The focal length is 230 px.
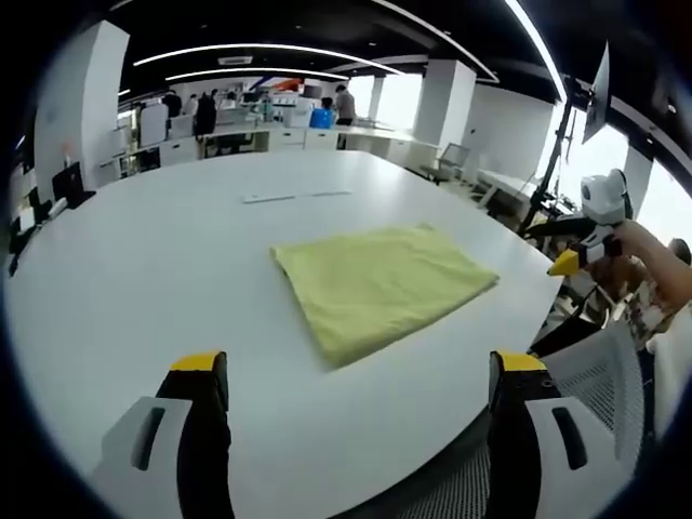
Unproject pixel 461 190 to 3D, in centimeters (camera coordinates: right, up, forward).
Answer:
(158.2, 101.2, 309.6)

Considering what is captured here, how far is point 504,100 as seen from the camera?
3.06 m

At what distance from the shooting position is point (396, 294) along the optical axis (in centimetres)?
32.2

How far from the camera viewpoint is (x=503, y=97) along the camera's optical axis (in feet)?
10.04

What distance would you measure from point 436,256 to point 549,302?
29.3cm

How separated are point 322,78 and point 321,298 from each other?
7.49 meters

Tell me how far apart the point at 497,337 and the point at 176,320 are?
1.441 ft

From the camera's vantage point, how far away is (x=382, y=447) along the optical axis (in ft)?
0.50

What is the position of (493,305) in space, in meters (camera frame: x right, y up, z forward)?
(0.233, -0.080, 0.333)

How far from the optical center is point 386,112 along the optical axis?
16.358ft

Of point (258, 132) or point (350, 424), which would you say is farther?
point (258, 132)

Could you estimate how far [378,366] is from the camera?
0.745ft

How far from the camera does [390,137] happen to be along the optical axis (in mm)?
2830

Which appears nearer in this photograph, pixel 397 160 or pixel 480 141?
pixel 397 160

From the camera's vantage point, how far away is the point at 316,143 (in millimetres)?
2334

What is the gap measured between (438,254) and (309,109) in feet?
8.24

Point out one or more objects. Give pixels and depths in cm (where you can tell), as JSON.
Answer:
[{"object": "white table", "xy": [130, 270]}, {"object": "mesh chair", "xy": [606, 378]}, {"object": "yellow garment", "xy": [384, 287], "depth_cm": 33.2}]
